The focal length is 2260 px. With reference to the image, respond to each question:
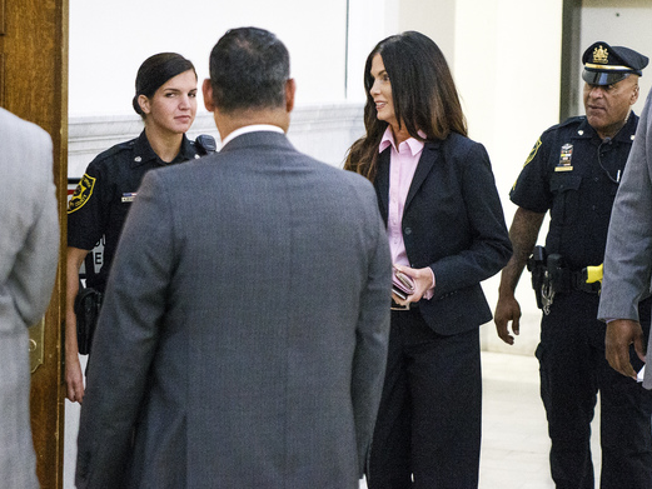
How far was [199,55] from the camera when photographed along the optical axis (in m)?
10.5

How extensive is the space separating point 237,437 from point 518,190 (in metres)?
5.07

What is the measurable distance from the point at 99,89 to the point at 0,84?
3.71m

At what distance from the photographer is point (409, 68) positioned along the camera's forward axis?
6.66 meters

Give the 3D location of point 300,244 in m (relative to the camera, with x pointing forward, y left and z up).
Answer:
(4.27, 0.05, 0.00)

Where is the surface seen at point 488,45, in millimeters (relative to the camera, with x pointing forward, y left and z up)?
(15788, -1135, 1388)

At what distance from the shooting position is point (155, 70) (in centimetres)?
724

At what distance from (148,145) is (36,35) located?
1837 millimetres

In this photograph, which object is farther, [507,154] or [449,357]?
[507,154]

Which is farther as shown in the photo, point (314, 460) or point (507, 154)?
point (507, 154)

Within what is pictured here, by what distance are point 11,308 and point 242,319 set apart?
0.44 meters

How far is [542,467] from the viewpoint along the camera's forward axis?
10678 millimetres

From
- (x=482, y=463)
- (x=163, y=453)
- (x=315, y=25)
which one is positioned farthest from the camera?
(x=315, y=25)

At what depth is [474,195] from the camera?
663 centimetres

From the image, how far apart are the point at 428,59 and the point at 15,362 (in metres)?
2.66

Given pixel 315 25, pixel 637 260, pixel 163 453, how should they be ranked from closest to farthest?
pixel 163 453 → pixel 637 260 → pixel 315 25

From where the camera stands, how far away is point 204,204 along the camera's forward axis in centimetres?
418

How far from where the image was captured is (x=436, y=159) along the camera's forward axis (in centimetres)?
671

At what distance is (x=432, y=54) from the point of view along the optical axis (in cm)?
672

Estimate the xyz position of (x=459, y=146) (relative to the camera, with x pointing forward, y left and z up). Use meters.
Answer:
(6.71, -0.40, 0.29)

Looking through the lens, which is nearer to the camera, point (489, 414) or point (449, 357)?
point (449, 357)

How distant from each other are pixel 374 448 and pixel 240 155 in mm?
2619

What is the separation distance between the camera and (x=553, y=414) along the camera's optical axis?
867 centimetres
